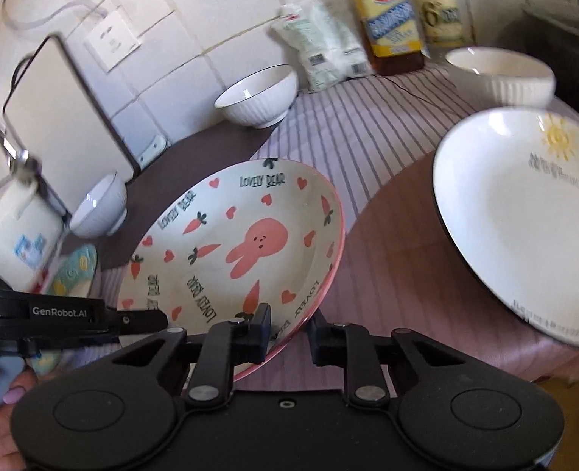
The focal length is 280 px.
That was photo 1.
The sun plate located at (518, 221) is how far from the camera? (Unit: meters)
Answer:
approx. 0.144 m
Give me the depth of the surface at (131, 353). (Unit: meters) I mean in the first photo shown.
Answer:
approx. 0.070 m
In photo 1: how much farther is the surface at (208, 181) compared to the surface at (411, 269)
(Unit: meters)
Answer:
approx. 0.101 m
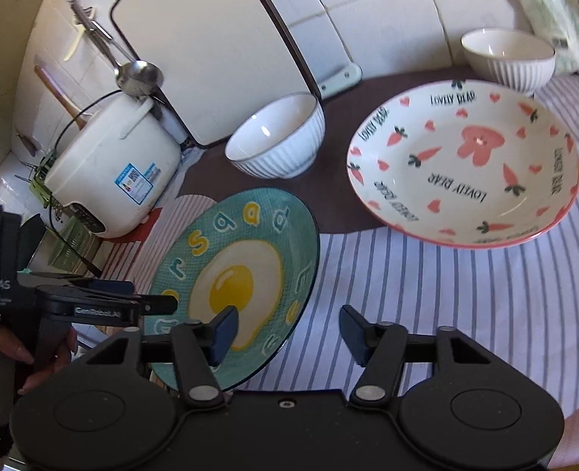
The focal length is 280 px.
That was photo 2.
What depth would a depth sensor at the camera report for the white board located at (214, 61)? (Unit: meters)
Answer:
approx. 0.365 m
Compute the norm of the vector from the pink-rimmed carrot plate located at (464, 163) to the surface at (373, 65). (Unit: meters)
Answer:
approx. 0.251 m
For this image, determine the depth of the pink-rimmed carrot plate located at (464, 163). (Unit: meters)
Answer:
approx. 0.193 m
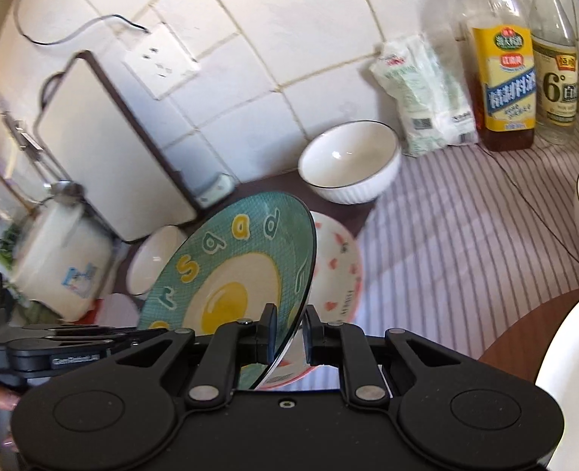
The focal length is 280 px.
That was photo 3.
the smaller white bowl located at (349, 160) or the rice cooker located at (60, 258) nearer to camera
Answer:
the smaller white bowl
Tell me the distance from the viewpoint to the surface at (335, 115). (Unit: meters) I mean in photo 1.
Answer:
approx. 0.312 m
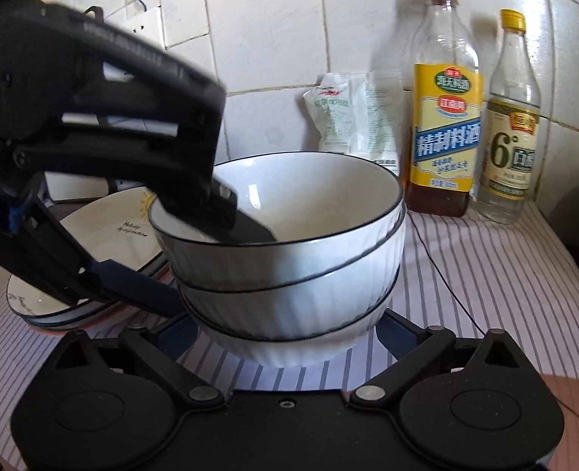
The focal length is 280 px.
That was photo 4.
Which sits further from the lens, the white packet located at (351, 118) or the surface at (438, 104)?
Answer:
the white packet located at (351, 118)
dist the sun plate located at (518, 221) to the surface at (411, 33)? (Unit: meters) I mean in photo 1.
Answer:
approx. 0.303 m
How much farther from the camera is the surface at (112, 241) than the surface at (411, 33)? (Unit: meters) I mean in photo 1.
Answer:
approx. 0.069 m
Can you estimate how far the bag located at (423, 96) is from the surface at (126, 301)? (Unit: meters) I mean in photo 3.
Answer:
approx. 0.565 m
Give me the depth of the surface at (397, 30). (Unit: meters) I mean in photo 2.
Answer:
approx. 0.291 m
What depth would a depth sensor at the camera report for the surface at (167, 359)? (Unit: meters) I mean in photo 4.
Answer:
approx. 0.067 m
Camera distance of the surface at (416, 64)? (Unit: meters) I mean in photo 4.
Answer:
approx. 0.212 m
